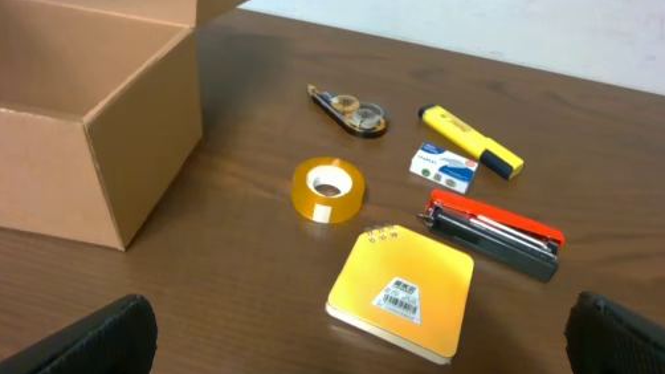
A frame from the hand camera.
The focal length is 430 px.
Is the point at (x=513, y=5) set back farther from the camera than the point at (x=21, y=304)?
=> yes
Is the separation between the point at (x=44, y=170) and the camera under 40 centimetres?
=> yes
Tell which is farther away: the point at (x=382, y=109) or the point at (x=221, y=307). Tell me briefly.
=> Probably the point at (x=382, y=109).
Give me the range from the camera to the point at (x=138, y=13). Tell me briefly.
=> Estimated at 32.7 centimetres.
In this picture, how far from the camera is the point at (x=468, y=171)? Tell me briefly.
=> Roughly 35.9 centimetres.
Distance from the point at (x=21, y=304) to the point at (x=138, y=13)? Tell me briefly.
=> They're about 21.3 centimetres apart.
